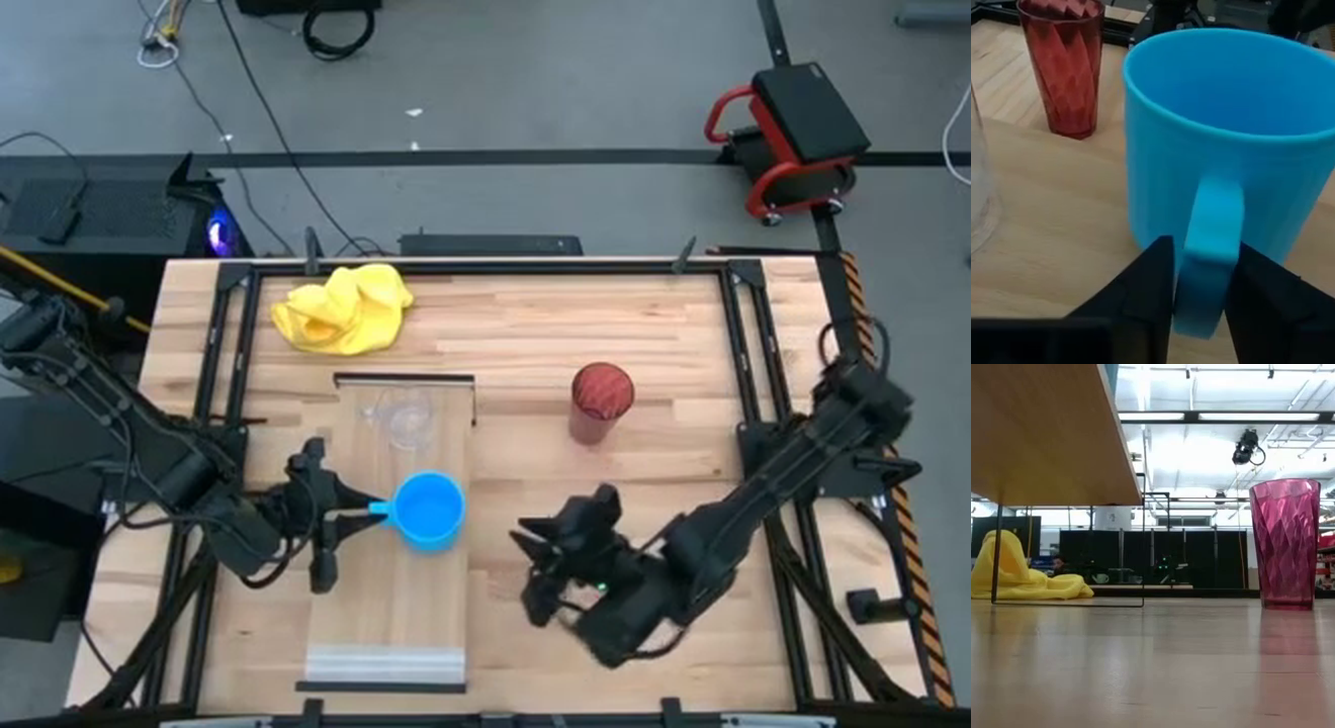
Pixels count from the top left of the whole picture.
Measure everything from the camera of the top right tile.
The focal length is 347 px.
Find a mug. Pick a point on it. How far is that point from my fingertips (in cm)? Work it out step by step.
Where the fingertips would meet: pixel (1198, 256), depth: about 11.0 cm
Mug: pixel (1250, 140), depth: about 9.4 cm
Ahead = object depth - fingertip depth = 9.4 - 11.0 = -1.6 cm
Right of the fingertips: about 1.3 cm
Down from the fingertips: about -3.4 cm
Distance = sqrt(ahead^2 + right^2 + down^2) = sqrt((-1.6)^2 + 1.3^2 + (-3.4)^2) = 4.0 cm
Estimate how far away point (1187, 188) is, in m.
0.11
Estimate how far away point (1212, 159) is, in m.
0.10
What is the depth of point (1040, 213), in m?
0.19
